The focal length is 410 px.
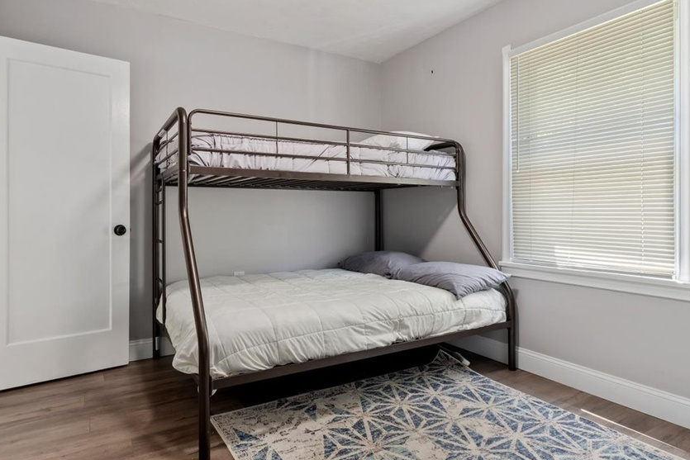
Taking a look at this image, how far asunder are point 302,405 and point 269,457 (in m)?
0.47

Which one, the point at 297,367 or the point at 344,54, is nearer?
the point at 297,367

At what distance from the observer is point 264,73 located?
3.41 meters

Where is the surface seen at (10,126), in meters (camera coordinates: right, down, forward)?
(-2.00, -0.62, 2.32)

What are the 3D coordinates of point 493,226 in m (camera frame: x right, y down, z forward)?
(1.06, -0.03, 3.01)

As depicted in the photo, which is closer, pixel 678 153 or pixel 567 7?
pixel 678 153

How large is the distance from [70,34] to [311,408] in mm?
2885

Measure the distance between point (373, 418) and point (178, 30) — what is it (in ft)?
9.87

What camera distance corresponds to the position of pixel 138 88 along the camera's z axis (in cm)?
290

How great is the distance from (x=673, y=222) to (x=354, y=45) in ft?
8.81

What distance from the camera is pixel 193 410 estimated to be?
2136mm

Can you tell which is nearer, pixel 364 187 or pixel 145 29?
pixel 145 29

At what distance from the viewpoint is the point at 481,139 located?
3.08 metres

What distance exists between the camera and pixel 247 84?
333cm

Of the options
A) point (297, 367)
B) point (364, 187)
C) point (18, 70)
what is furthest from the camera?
point (364, 187)

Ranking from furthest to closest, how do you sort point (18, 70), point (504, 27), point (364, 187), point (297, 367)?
point (364, 187)
point (504, 27)
point (18, 70)
point (297, 367)

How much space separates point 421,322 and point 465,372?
647 mm

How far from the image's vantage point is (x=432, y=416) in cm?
213

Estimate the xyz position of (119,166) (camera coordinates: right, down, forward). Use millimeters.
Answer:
(-1527, -432, 2676)

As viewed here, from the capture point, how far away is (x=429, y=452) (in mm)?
1821

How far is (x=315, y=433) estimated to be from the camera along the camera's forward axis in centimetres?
194

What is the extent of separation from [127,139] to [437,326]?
2360 millimetres

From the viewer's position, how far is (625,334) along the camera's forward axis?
91.3 inches
